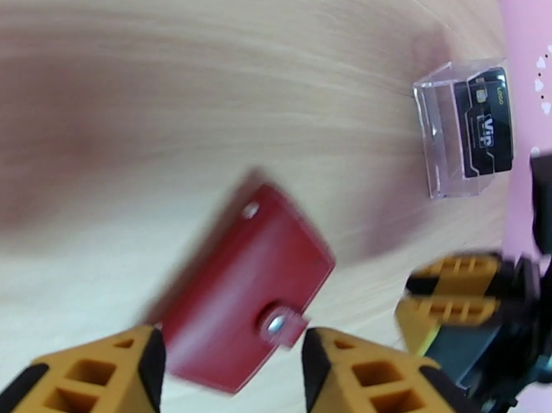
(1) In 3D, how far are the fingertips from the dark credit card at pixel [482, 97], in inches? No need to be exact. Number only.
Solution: 11
